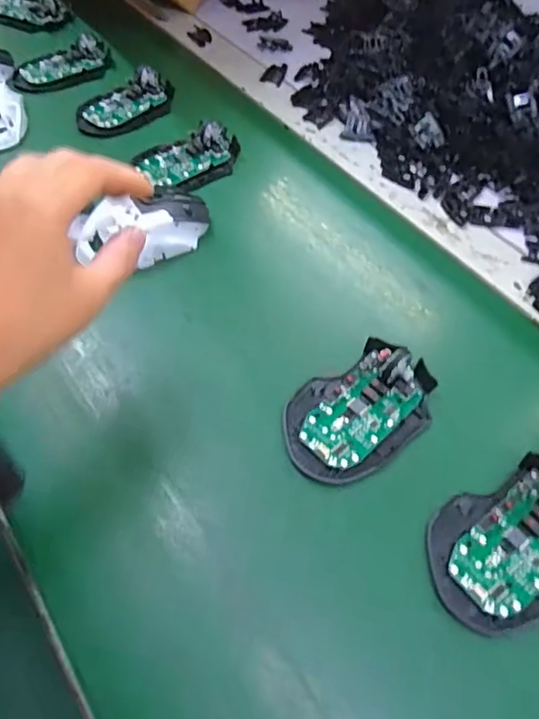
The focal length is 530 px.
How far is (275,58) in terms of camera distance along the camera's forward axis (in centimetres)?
63.6

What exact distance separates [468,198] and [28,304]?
0.42 meters

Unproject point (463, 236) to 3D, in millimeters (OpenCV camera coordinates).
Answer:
(169, -107, 478)

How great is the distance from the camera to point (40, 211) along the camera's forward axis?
23.0 centimetres

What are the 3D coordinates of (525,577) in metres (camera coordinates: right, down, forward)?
(0.143, 0.122, 0.308)

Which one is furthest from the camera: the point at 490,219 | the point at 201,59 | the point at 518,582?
the point at 201,59

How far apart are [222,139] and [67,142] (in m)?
0.16

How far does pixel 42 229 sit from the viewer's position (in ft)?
0.75

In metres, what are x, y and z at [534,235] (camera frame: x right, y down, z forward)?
(0.231, -0.108, 0.480)

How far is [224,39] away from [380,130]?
0.26 m

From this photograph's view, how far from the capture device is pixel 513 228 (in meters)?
0.48

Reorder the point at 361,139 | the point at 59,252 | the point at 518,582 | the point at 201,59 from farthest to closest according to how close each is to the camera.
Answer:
the point at 201,59, the point at 361,139, the point at 518,582, the point at 59,252

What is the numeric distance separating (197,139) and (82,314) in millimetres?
324

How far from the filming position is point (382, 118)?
0.56m

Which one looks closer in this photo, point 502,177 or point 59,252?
point 59,252

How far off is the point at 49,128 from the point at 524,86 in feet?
1.56

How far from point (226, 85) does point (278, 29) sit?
0.15 meters

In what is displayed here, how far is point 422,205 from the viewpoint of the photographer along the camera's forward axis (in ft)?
1.65

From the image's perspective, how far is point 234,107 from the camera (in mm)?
583

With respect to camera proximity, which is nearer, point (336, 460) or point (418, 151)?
point (336, 460)

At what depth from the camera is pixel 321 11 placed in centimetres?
72.1

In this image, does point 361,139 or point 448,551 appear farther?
point 361,139

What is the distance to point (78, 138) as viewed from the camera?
539mm
